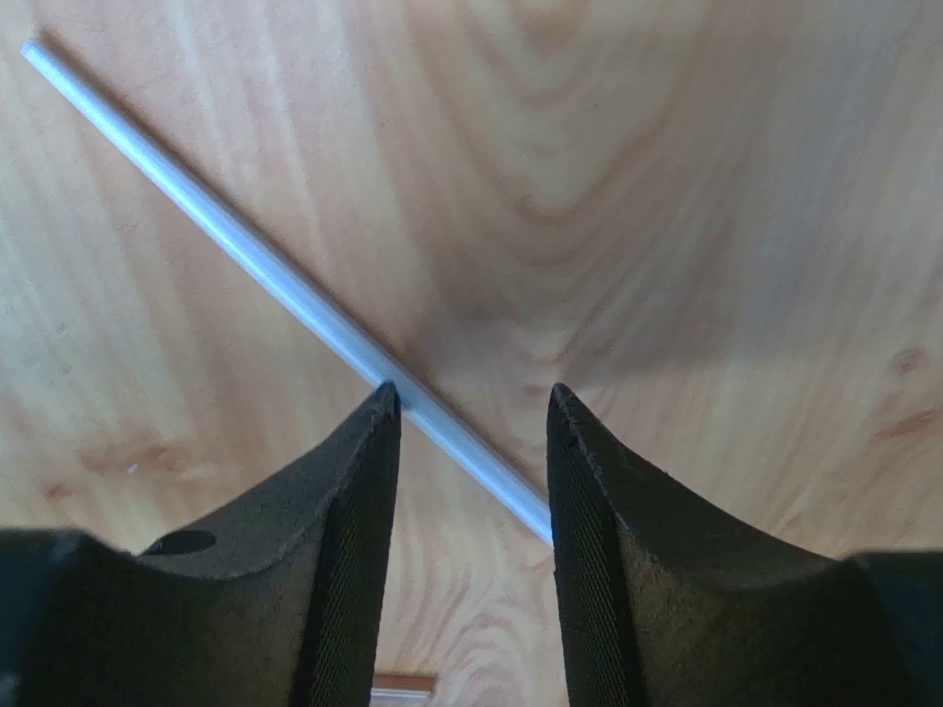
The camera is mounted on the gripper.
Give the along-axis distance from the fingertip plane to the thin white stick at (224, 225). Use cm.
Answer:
1.1
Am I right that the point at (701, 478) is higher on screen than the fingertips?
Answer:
no
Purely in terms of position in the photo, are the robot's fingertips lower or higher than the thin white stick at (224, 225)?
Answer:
lower
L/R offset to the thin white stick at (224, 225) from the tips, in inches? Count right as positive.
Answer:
-1.7
